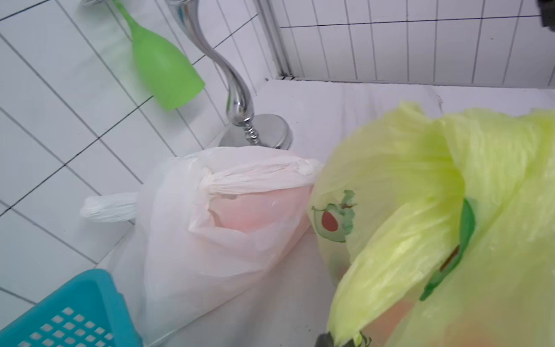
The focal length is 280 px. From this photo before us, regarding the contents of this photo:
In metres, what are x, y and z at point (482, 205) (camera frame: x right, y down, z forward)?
(0.062, 0.009, 0.076)

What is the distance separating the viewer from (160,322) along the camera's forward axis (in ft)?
1.027

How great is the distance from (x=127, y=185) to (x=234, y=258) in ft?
1.053

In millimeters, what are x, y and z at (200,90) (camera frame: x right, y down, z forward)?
(-126, -133, 529)

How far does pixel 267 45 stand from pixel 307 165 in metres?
0.520

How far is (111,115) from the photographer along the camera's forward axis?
1.719ft

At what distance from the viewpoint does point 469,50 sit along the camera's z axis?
50.9 centimetres

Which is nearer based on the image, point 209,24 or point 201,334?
point 201,334

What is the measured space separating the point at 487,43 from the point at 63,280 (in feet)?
2.677

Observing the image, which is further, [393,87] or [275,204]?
[393,87]

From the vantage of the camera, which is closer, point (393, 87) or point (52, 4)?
point (52, 4)

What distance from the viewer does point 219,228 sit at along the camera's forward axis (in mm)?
342

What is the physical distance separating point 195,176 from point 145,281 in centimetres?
11.9

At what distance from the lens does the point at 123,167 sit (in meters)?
0.549

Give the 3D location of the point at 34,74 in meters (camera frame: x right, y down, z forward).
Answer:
(-0.311, -0.120, 0.448)

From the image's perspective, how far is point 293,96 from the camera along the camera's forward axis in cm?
65.6

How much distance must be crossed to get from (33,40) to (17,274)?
0.294 m

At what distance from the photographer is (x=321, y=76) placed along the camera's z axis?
75.3cm

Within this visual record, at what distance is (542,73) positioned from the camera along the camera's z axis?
45.6cm

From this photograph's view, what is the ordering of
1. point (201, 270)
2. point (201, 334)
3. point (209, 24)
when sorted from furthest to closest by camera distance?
1. point (209, 24)
2. point (201, 334)
3. point (201, 270)

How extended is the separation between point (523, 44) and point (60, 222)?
815mm

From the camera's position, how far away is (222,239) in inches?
13.08

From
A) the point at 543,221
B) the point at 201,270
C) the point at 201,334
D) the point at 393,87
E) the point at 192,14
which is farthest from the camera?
the point at 393,87
